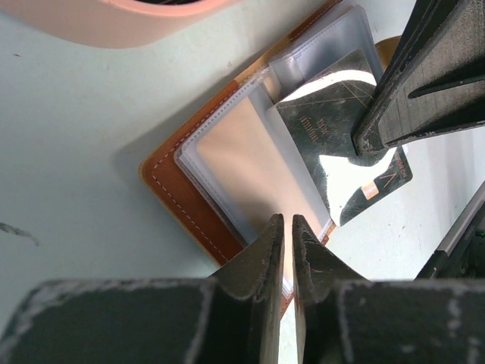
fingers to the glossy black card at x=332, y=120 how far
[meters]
0.054 m
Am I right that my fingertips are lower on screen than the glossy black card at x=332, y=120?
yes
